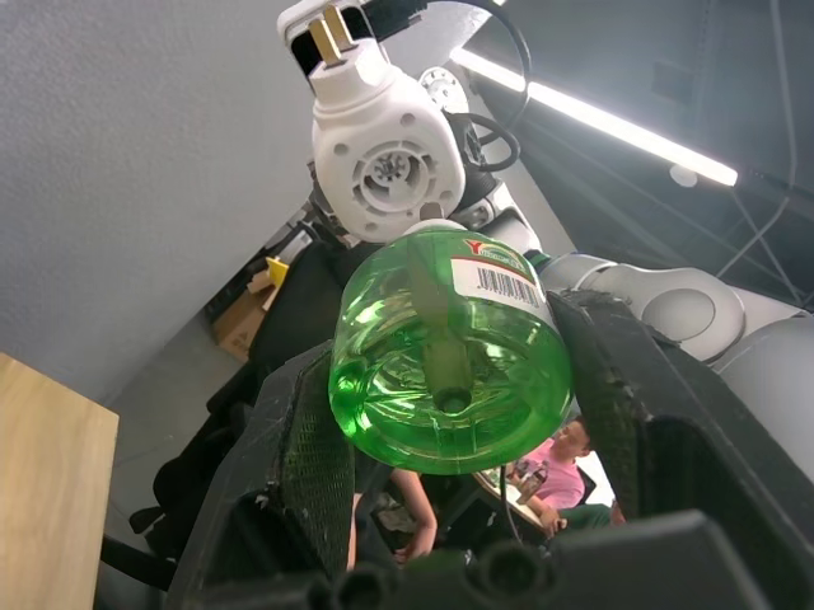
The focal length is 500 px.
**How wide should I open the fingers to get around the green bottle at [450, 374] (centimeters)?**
4.1cm.

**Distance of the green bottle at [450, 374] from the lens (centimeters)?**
8.8cm.

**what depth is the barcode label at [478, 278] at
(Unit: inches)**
3.5in.

